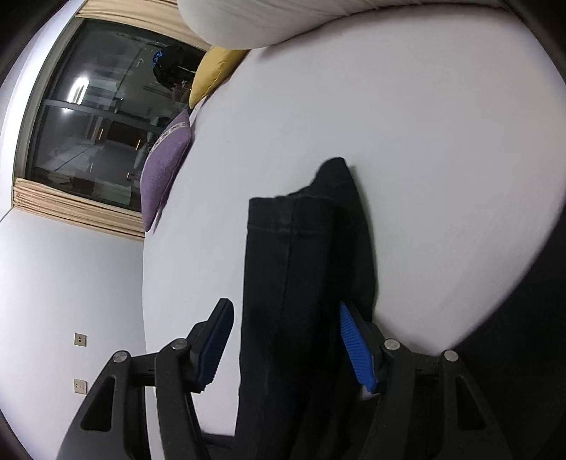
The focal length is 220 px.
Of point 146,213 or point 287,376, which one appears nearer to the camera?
point 287,376

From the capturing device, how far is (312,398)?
3.99 inches

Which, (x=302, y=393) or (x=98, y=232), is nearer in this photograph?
(x=302, y=393)

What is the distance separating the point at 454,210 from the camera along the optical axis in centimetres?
7.7

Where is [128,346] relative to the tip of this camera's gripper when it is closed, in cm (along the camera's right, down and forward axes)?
(-99.3, 62.9, 88.7)

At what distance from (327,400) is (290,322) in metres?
0.05

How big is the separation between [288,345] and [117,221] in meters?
2.13

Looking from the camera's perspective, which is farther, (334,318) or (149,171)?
(149,171)

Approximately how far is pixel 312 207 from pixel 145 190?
735mm

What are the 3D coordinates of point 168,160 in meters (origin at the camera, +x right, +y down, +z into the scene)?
(-0.351, -0.253, 0.567)

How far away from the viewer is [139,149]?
2298mm

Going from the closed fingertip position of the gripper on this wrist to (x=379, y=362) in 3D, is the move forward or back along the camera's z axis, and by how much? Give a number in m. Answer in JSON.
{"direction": "back", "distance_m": 0.063}

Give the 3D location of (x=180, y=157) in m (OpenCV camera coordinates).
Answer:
(-0.308, -0.257, 0.565)

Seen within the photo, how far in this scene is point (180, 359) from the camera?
6.8cm

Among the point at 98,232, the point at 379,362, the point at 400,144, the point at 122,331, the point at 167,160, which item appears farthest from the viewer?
the point at 98,232

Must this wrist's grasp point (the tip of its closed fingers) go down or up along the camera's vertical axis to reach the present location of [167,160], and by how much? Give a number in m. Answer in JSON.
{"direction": "up", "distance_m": 0.290}

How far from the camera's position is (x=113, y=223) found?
1549mm

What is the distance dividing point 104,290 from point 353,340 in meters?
1.75

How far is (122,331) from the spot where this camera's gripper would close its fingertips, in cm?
152.1

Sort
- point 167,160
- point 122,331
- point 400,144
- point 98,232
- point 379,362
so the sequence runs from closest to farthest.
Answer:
point 379,362
point 400,144
point 167,160
point 122,331
point 98,232

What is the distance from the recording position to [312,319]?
0.359ft

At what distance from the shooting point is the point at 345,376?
96mm

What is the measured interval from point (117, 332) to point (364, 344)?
61.84 inches

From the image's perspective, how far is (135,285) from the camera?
142.1cm

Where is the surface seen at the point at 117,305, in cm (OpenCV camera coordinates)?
(-118.5, 44.6, 117.8)

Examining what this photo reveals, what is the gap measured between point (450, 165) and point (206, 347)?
0.458ft

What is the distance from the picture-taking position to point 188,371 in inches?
2.52
